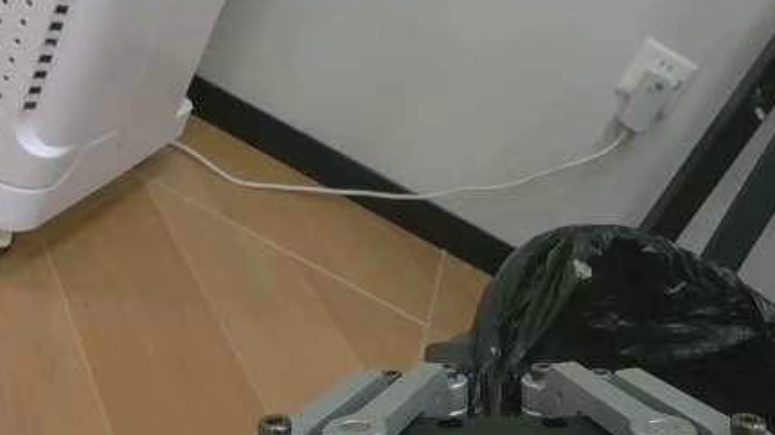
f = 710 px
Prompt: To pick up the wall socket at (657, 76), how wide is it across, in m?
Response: ~0.08 m

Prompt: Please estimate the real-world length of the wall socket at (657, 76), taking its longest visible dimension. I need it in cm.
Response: ~13 cm

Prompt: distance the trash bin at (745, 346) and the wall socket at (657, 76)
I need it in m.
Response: ~0.79 m

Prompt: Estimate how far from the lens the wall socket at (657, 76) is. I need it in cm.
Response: ~100 cm

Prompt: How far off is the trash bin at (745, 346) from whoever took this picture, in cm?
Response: ~26 cm

